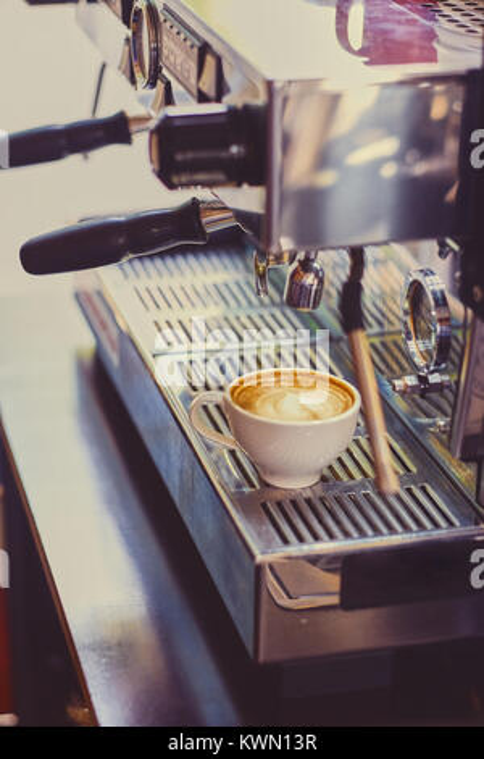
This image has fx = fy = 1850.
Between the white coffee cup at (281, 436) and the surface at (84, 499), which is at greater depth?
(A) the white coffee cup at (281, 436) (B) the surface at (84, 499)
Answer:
(B)
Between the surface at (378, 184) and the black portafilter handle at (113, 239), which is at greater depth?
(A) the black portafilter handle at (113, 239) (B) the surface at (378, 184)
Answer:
(A)
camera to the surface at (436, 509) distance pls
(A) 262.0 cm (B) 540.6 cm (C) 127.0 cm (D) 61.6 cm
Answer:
(C)
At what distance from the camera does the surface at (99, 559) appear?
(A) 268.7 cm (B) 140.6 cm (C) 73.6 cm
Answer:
(B)
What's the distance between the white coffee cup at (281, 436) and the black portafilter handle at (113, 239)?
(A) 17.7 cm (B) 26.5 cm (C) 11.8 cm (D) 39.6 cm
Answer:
(A)
